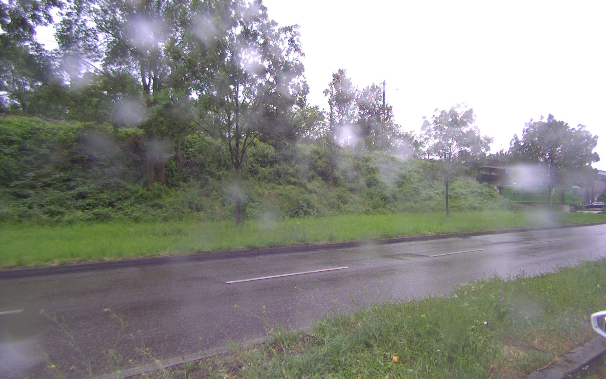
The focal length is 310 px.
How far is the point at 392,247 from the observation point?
42.9 ft

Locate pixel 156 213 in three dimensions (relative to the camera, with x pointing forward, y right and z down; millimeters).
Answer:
(14359, -6882, 991)

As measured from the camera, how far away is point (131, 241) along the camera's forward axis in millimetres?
8754

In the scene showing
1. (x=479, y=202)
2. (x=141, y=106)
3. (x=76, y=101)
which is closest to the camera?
(x=141, y=106)

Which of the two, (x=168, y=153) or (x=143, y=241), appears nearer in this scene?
(x=143, y=241)

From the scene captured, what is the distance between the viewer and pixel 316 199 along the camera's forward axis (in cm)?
1944

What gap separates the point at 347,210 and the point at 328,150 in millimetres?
6295

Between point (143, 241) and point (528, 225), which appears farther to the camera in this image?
point (528, 225)

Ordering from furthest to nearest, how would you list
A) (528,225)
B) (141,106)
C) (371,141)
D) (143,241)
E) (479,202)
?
(371,141)
(479,202)
(528,225)
(141,106)
(143,241)

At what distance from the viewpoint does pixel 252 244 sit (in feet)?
31.7

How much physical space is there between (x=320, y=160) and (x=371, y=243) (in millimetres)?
14560

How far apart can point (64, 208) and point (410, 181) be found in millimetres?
25066

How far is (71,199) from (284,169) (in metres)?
12.4

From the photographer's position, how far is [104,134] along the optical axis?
19393mm

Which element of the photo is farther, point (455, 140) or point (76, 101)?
point (455, 140)

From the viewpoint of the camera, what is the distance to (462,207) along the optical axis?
25535mm

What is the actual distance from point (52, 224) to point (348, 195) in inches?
673

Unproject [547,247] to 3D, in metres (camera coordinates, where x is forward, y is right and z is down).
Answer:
(9.92, 7.73, 1.69)

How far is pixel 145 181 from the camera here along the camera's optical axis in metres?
17.2

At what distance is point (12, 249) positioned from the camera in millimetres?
7487

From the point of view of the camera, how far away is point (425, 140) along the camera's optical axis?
22139mm

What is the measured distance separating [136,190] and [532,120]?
33.5 metres

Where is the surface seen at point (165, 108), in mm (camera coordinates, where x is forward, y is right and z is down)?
(9866, -4443, -2540)
